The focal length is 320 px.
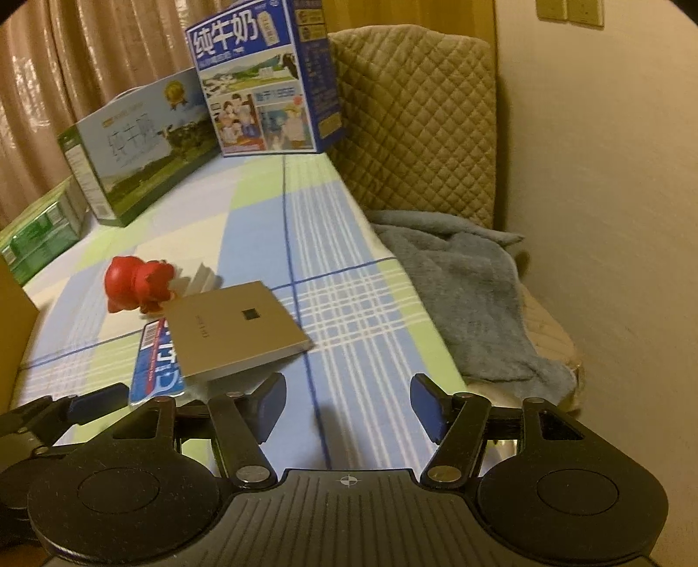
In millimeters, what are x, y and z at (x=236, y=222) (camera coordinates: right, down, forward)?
(-137, -97, 371)

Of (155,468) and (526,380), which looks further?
(526,380)

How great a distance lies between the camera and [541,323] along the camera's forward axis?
590 mm

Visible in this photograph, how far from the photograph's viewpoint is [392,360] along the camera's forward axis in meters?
0.212

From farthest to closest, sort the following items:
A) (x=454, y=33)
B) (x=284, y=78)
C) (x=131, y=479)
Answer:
(x=454, y=33) → (x=284, y=78) → (x=131, y=479)

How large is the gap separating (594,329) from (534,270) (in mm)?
236

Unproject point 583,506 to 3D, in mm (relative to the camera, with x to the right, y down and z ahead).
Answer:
(43, 38, 39)

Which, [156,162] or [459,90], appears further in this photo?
[459,90]

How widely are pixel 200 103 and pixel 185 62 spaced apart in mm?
839

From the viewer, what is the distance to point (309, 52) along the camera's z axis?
374 mm

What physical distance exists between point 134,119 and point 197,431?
0.549 metres

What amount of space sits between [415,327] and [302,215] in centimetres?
20.0

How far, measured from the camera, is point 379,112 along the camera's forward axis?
1.783 feet

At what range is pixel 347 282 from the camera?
27.0 centimetres

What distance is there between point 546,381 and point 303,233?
17.76 inches

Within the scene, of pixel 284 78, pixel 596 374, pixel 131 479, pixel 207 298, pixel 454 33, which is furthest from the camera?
pixel 596 374

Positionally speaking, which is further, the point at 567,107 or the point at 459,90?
the point at 459,90

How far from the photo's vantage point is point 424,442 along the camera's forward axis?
169 millimetres

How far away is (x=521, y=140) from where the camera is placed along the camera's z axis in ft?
2.041

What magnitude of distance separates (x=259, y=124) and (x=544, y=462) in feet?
1.875

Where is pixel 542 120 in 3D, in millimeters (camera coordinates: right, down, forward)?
(412, -388, 526)

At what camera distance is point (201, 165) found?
1.822 ft

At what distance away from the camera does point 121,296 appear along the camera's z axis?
0.225 m
